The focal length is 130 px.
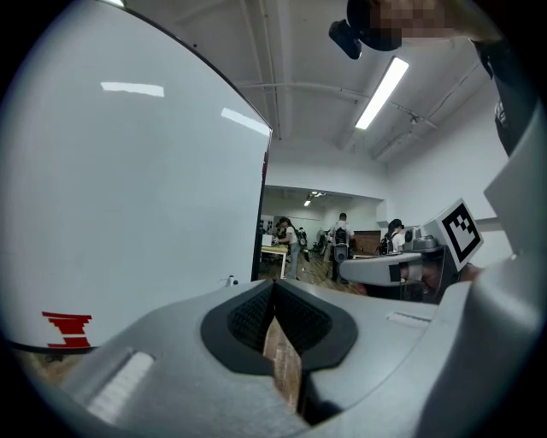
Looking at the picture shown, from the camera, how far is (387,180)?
2600 mm

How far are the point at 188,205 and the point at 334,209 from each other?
466.7 cm

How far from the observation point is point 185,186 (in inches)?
11.68

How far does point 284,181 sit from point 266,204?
1793mm

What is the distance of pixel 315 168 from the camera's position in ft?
9.14

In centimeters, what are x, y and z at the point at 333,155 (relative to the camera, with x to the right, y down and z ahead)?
(146.8, -145.5, 277.5)

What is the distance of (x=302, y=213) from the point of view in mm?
4446

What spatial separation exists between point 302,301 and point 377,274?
0.360ft

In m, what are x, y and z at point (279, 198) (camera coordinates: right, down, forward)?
(0.247, -0.618, 4.511)

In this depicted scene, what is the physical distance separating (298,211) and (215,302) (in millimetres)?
4500

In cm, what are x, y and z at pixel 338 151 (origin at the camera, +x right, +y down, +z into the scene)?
(159.5, -156.1, 277.2)

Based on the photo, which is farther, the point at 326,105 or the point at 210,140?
the point at 326,105

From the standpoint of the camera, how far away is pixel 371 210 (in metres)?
3.10

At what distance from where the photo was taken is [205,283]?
0.35m

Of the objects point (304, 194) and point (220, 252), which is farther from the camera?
point (304, 194)

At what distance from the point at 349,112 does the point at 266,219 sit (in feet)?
12.39

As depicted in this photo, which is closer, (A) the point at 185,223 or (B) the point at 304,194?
(A) the point at 185,223

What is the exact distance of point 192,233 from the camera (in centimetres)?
32.0

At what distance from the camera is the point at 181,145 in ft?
0.88

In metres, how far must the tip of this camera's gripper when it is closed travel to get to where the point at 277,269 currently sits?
3.67

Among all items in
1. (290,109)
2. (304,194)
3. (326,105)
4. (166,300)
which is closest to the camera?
(166,300)

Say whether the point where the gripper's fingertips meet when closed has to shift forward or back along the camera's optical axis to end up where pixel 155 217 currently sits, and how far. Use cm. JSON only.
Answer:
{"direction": "forward", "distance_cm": 12.5}

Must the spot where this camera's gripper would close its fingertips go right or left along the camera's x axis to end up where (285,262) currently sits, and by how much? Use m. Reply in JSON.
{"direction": "right", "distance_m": 0.251}

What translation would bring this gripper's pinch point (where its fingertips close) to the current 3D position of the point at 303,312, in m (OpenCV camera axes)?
(0.012, 0.008, -0.041)

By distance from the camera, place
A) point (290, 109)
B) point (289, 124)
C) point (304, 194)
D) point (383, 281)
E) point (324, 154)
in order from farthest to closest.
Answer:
1. point (304, 194)
2. point (324, 154)
3. point (289, 124)
4. point (290, 109)
5. point (383, 281)

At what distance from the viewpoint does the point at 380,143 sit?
223.4cm

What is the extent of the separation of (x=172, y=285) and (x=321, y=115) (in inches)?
121.42
